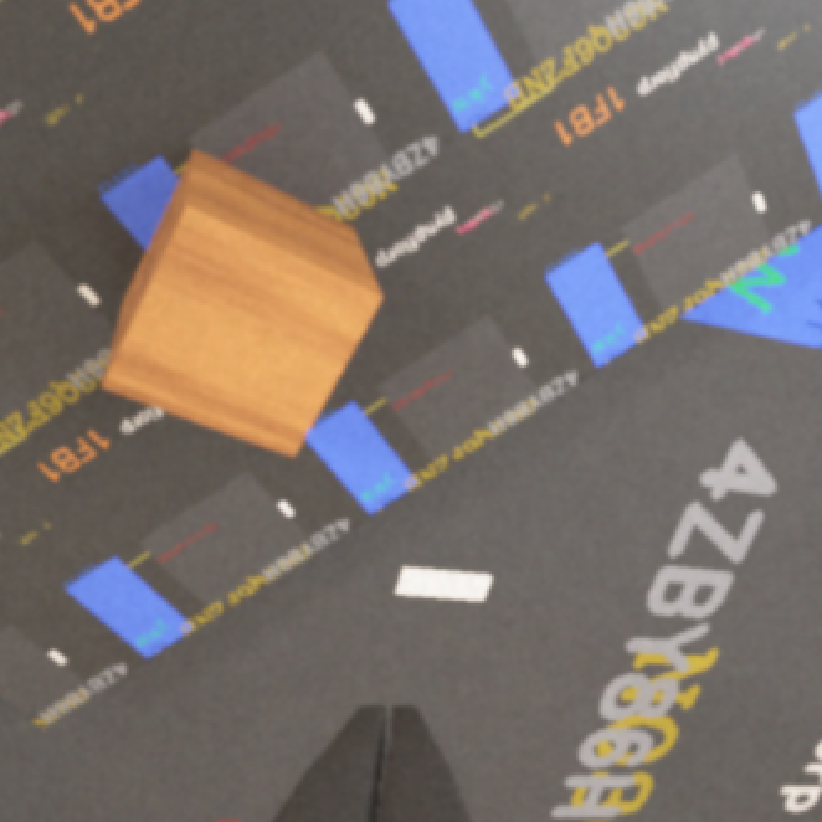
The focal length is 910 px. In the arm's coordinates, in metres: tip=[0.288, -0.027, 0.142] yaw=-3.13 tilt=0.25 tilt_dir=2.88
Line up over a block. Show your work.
Block: at (242, 309)
Spot straight below the gripper: (339, 479)
Gap right in the picture ≈ -0.014 m
Gap up in the picture ≈ 0.051 m
Picture right, in the arm's axes = (cos(yaw), sin(yaw)) = (cos(-3.13), sin(-3.13)) = (-1.000, -0.012)
Picture up, in the arm's axes = (-sin(yaw), cos(yaw)) = (0.012, -1.000)
Move = gap right * picture right + gap up * picture up = -0.014 * (-1.000, -0.012) + 0.051 * (0.012, -1.000) = (0.015, -0.051) m
Goal = tip + move = (0.288, -0.027) + (0.015, -0.051) = (0.303, -0.078) m
Distance to move = sqrt(0.015^2 + (-0.051)^2) = 0.053 m
Lined up before the move (within 0.02 m)? 0.053 >= 0.02, so no
